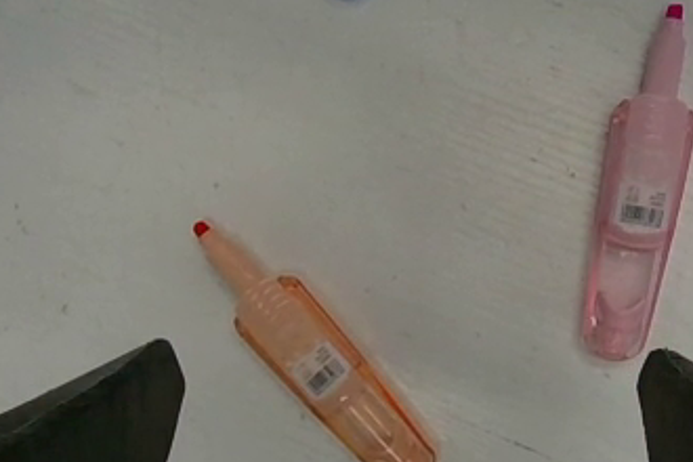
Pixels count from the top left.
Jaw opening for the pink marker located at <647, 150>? About 1 in
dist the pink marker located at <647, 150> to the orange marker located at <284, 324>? About 5 in
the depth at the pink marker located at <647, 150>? About 10 in
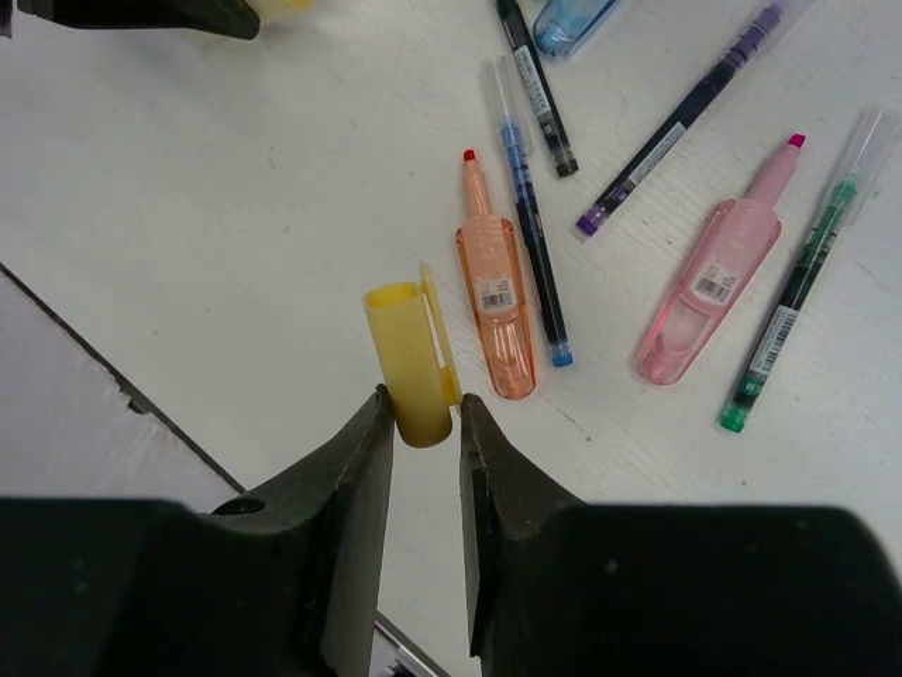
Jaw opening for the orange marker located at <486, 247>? About 1 in
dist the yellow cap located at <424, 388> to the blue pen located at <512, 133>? About 6 in
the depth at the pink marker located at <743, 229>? About 9 in
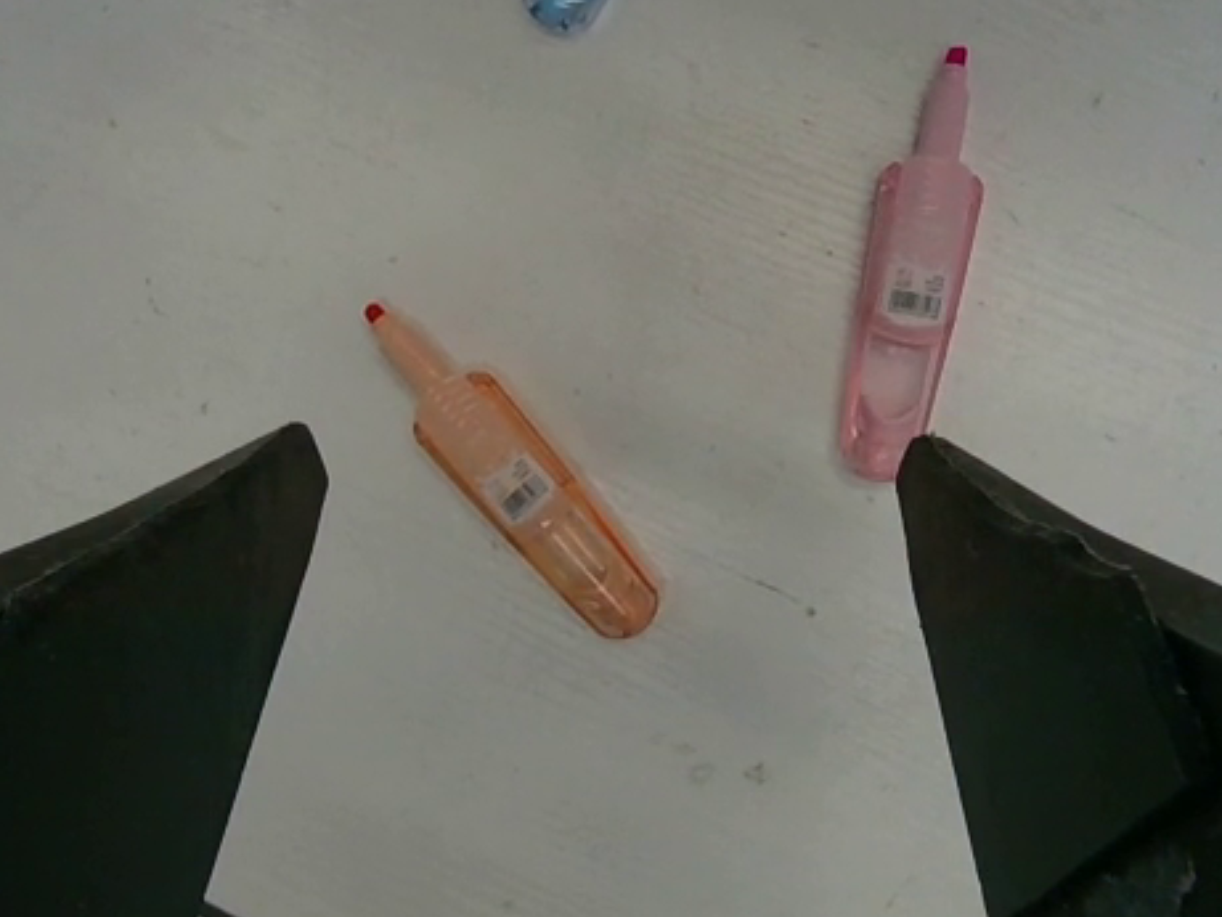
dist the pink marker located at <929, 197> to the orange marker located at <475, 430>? About 5 in
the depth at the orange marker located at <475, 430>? About 11 in
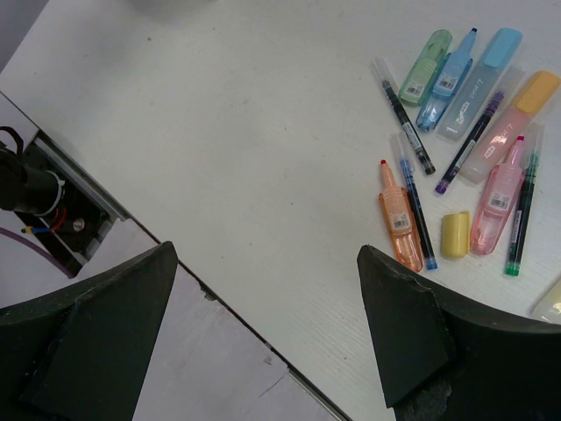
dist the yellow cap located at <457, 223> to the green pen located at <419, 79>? About 6 in
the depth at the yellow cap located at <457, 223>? About 12 in
